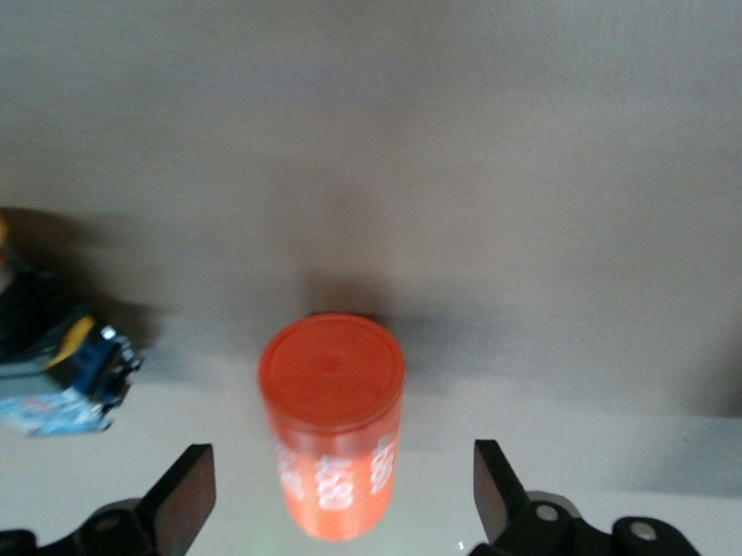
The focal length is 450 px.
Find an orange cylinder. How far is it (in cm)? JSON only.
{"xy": [331, 373], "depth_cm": 13.8}
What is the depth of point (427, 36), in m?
0.10
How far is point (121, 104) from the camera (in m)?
0.11
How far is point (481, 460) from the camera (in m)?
0.14
